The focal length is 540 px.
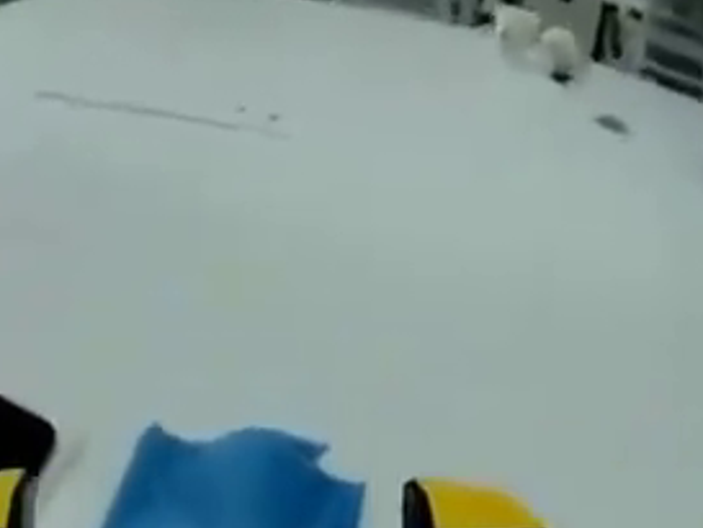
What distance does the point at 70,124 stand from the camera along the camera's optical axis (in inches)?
17.04

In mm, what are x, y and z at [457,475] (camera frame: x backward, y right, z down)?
(-228, 51, 92)

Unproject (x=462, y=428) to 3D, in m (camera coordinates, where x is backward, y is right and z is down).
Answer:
(-0.249, 0.056, 0.077)

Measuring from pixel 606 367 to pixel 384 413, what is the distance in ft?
0.480

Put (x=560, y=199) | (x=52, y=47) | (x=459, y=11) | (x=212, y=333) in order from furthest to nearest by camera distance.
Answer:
1. (x=459, y=11)
2. (x=52, y=47)
3. (x=560, y=199)
4. (x=212, y=333)

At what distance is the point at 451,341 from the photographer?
295mm

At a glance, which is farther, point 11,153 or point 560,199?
point 560,199

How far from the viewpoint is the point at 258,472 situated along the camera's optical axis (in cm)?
19.2

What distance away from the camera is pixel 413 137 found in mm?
496

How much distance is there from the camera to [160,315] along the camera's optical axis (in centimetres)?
27.2

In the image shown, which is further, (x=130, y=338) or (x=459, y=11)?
(x=459, y=11)

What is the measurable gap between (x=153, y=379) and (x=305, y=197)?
19.0cm

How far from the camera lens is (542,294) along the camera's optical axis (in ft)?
1.115

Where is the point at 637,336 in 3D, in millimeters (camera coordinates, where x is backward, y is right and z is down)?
(-323, 193, 47)

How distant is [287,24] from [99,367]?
0.704 meters

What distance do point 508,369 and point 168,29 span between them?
684mm

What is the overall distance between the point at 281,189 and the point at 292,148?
6.8 cm

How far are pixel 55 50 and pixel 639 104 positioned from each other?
0.877 metres

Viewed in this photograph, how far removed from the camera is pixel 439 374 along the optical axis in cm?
27.4

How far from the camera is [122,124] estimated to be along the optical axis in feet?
1.460

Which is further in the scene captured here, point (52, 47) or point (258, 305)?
point (52, 47)

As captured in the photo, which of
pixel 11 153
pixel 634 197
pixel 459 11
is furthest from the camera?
pixel 459 11

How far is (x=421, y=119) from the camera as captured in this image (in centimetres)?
53.5
